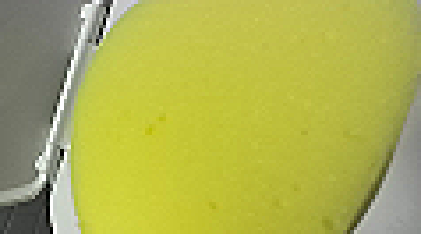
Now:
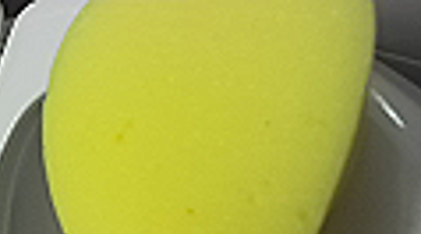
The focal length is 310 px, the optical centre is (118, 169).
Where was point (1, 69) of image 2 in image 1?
[108, 31]
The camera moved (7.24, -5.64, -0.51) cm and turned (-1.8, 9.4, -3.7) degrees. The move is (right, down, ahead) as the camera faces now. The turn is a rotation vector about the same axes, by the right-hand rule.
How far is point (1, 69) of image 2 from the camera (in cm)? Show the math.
In image 1: (108, 31)
Lens distortion: small
With the camera's turn undone = (108, 31) rotated by (1.8, -9.4, 3.7) degrees = (65, 15)
Shift in x = 65 - 1 = 64 px
Pixels from centre = 65 - 118 = -53 px
Depth = (focal length * move right - pixels from centre * move ahead) / shift = (310 * 7.24 - (-53) * (-0.51)) / 64 = (2244.4 - 27.03) / 64 = 2217.37 / 64 = 34.6 cm
